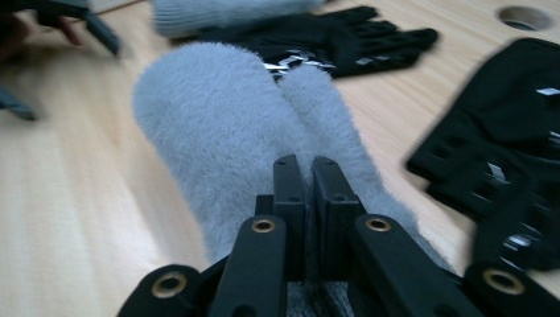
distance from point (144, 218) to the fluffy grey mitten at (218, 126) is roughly 101 mm
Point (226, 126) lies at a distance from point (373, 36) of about 206 mm.
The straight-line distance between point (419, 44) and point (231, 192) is 240 mm.
